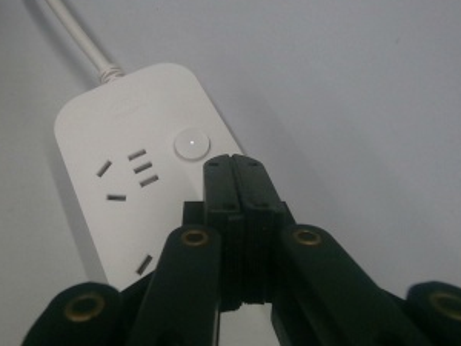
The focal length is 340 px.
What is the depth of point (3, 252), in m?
0.15
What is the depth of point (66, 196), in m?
0.17
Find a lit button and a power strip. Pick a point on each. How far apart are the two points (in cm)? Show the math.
Lit button: pixel (191, 143), depth ≈ 13.7 cm
Power strip: pixel (131, 177), depth ≈ 13.4 cm
Difference in the image plane ≈ 2.8 cm
Depth difference = 13.7 - 13.4 = 0.3 cm
Distance = √(difference in the image plane² + depth difference²) = √(2.8² + 0.3²) = 2.8 cm
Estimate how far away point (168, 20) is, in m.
0.21
